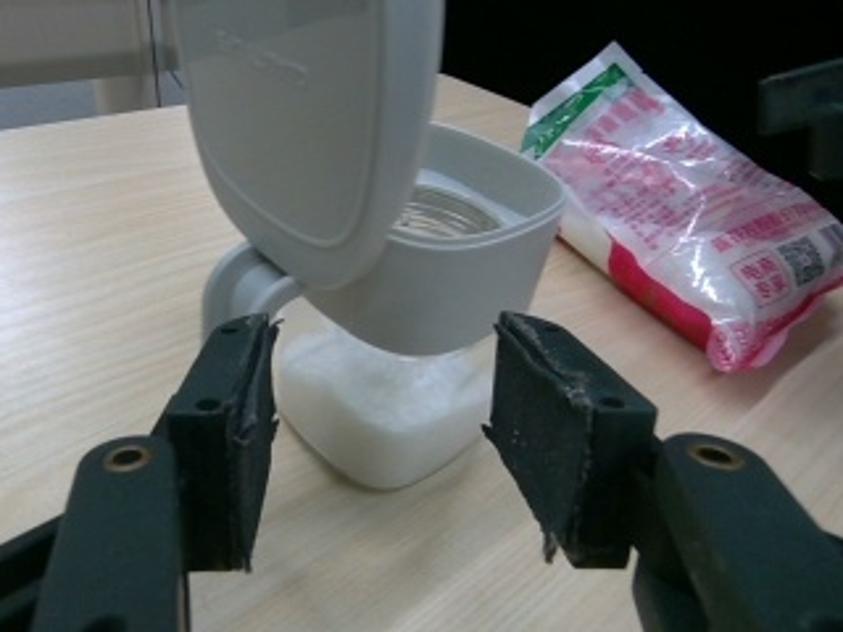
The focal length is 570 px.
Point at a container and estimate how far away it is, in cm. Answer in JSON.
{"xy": [414, 248], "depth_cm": 13.8}
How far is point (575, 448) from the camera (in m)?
0.076
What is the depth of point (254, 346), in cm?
9.4
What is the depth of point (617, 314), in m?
0.300
